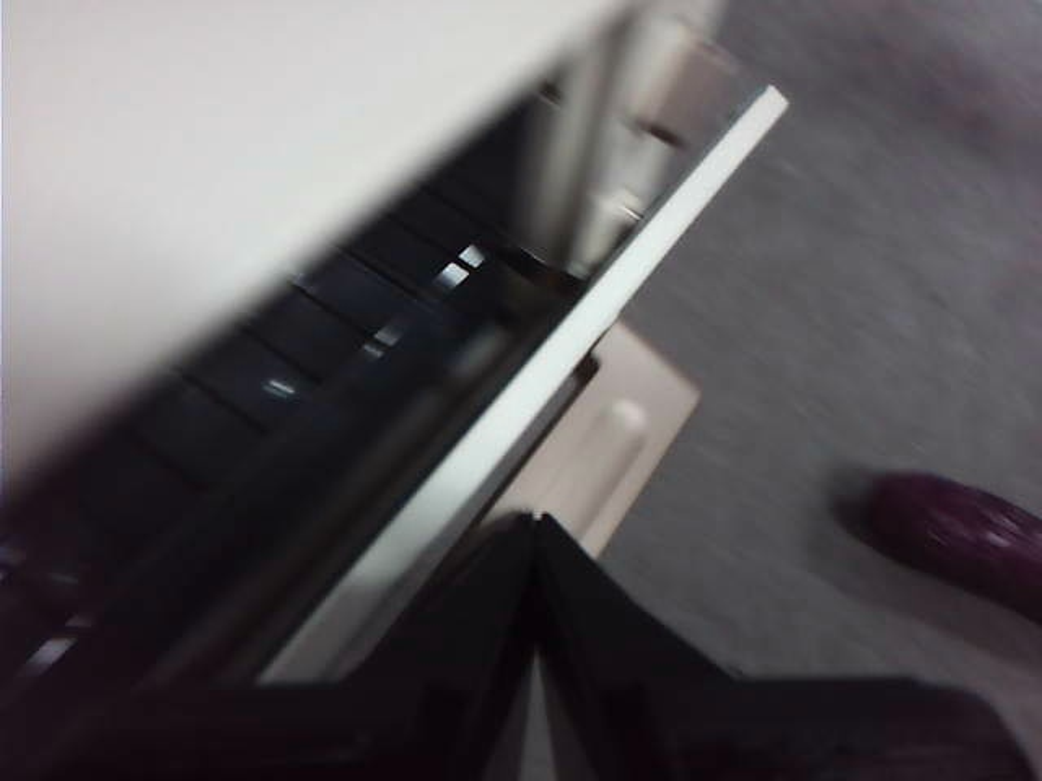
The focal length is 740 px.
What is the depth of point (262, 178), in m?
0.135
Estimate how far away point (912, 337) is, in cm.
39.6
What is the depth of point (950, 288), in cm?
41.5
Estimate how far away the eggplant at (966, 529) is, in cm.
32.7
